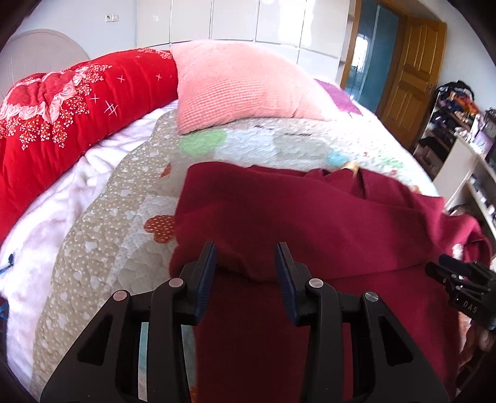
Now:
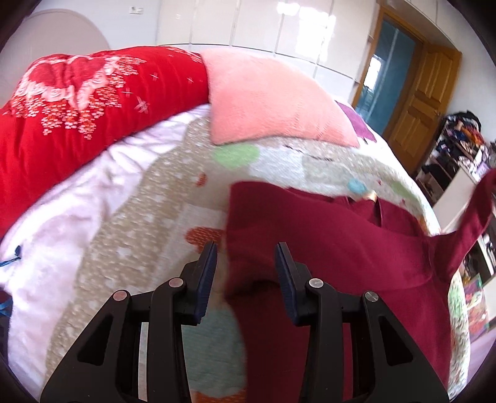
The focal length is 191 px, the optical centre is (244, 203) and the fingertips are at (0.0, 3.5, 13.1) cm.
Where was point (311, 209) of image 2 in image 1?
[279, 185]
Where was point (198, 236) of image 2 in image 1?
[156, 224]
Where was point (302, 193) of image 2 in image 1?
[269, 170]
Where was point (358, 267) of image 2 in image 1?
[339, 244]
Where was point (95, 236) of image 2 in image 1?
[67, 234]
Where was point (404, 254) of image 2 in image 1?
[396, 228]
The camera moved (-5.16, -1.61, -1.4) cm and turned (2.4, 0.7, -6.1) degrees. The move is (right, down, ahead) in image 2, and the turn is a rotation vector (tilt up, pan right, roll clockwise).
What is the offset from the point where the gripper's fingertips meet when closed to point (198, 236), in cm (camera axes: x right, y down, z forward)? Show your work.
Same point in image 1: (156, 224)
Lens distortion: too large to triangulate
Depth ≈ 20.7 cm
Right of the camera ≈ -5.2 cm
Down from the camera ≈ 3.7 cm
Offset = (right, down, depth) - fingertips = (-5.2, 3.7, 20.7) - (0.0, 3.5, 13.1) = (-5.2, 0.2, 7.6) cm
Is that point where the fingertips would close? no
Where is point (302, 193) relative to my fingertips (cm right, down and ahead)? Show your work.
Same point in image 1: (269, 170)
Lens distortion: small
Corrected for the turn = (269, 170) rotated by (-2.4, -0.7, 6.1) degrees = (269, 181)
Shift in x = 269 - 302 = -33 px
Pixels from centre = 269 - 244 = 25 px
Depth = (focal length * move right - pixels from centre * move ahead) / shift = (191 * (-5.16) - 25 * (-1.4)) / (-33) = (-985.56 - (-35)) / (-33) = -950.56 / (-33) = 28.8 cm
Right of the camera ≈ 9.0 cm
Down from the camera ≈ -1.5 cm
Offset = (right, down, depth) - fingertips = (9.0, -1.5, 28.8) - (0.0, 3.5, 13.1) = (9.0, -5.0, 15.7) cm
Is that point where the fingertips would close? no
